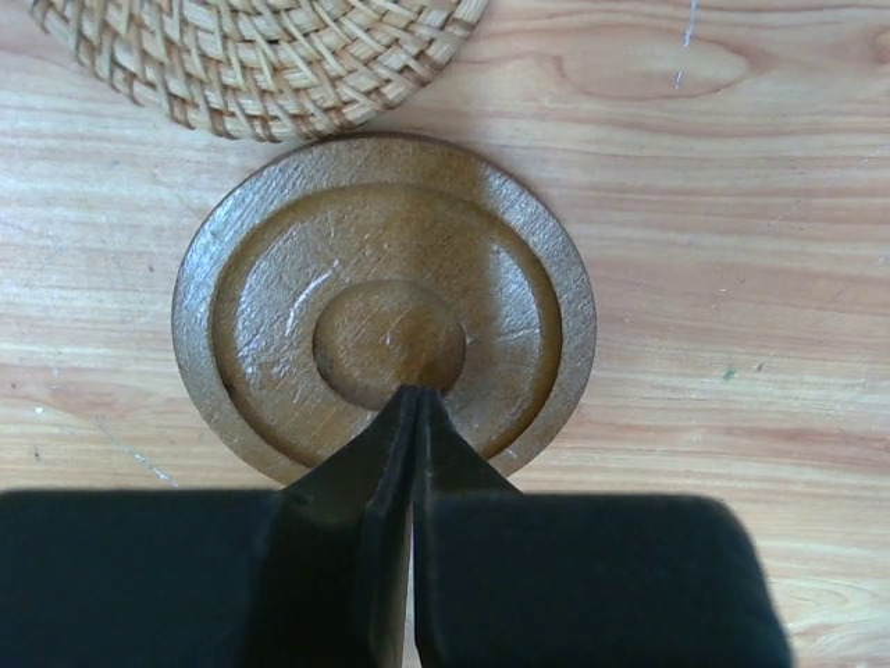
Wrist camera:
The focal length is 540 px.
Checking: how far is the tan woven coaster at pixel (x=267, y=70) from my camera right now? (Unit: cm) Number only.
11.7
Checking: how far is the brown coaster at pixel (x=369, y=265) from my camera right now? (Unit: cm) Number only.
13.6
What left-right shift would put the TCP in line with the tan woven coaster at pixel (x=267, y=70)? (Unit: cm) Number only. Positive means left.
3.1
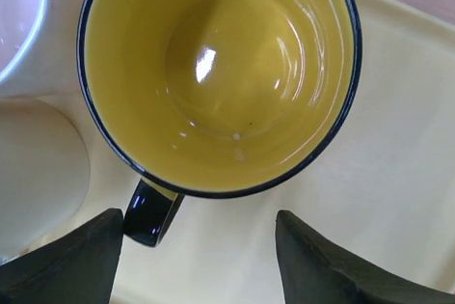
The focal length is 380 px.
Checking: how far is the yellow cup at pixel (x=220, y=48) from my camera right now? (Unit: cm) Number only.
18.1
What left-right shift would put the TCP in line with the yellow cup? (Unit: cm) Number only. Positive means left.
-0.9
